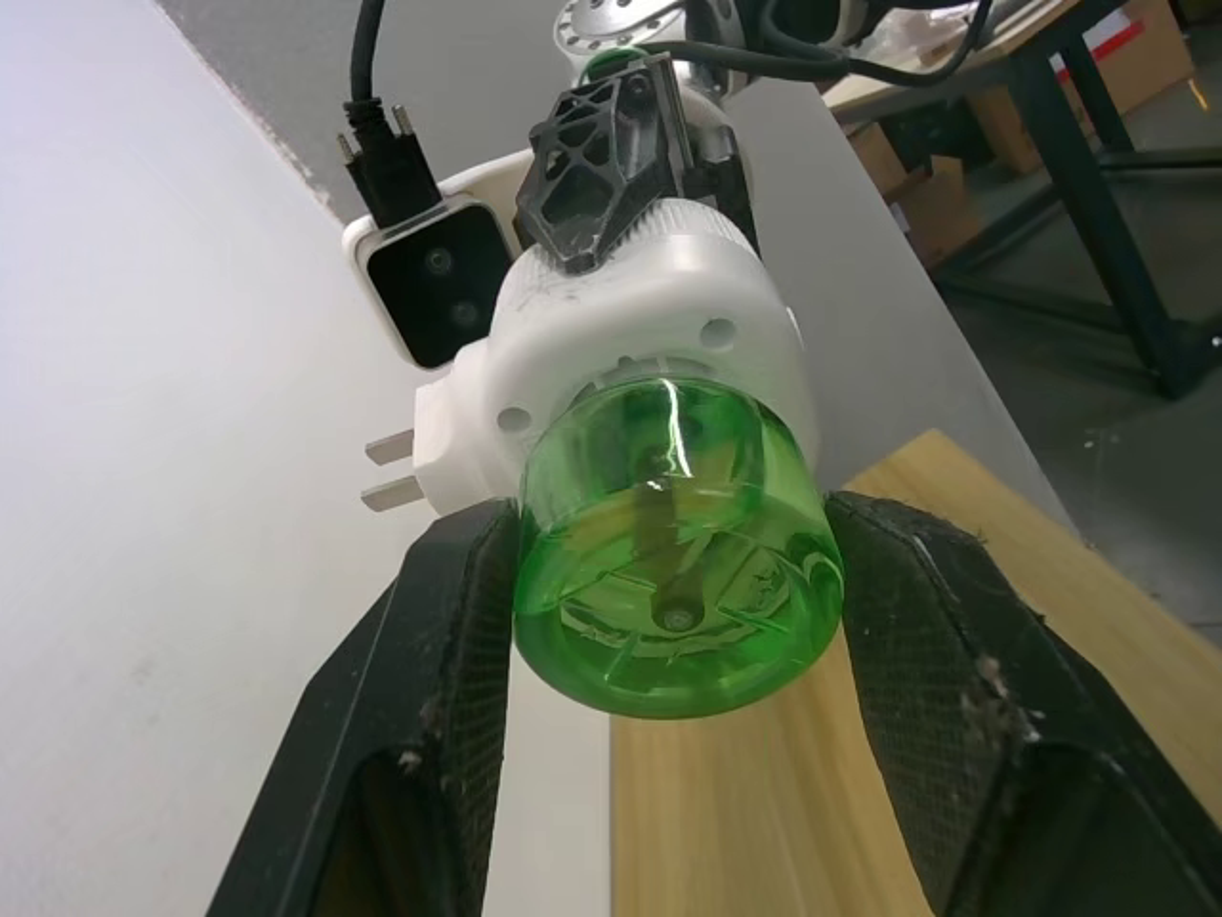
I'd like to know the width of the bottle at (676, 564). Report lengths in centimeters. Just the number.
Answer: 3.8
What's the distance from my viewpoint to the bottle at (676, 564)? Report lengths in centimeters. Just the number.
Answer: 9.0
